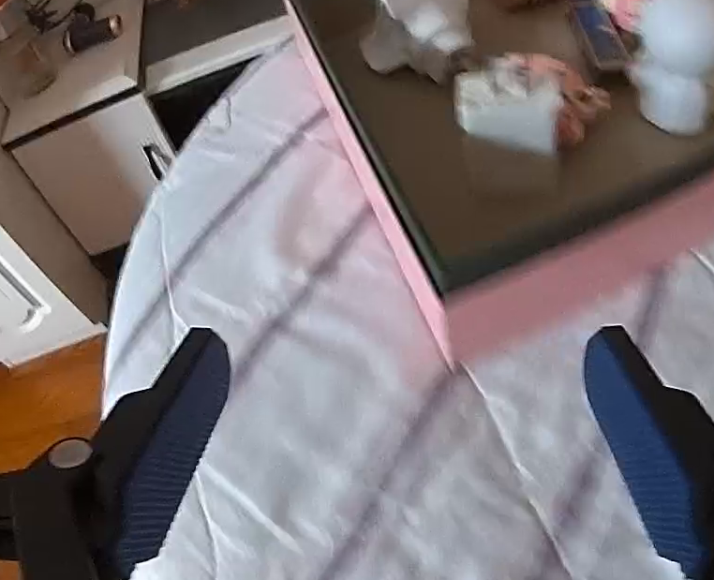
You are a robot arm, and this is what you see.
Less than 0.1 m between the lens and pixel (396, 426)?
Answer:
No.
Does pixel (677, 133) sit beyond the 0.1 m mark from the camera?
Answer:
Yes.
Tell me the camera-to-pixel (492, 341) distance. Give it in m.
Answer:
0.20 m.
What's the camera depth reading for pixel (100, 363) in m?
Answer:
1.11 m.
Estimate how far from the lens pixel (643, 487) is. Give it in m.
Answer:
0.08 m.
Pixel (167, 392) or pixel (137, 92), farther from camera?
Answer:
Pixel (137, 92).
